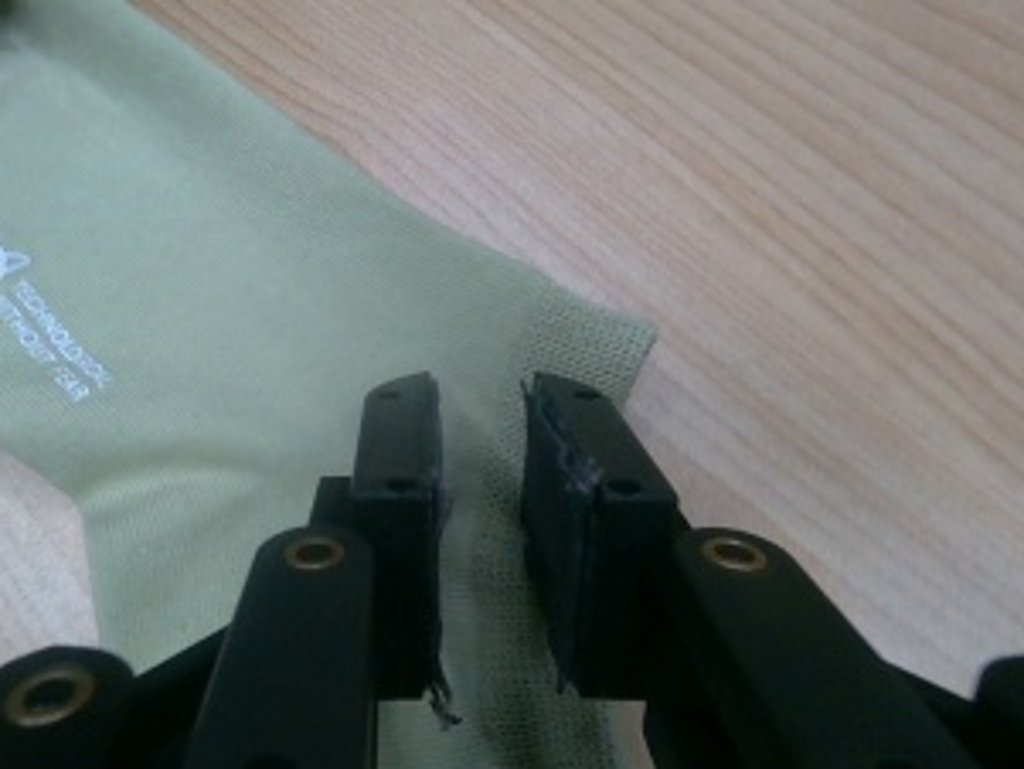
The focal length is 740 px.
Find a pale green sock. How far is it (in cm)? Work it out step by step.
Location: (154, 284)
Edges: (92, 545), (332, 157)
Size in pixels = √((332 - 92)² + (545 - 157)²) = 456 px
Actual size ≈ 7.0 cm
Distance from the camera = focal length × actual size / size in pixels = 740 × 7.0 / 456 = 11.4 cm
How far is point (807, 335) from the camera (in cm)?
12.3
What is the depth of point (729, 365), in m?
0.121
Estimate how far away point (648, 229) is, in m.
0.132
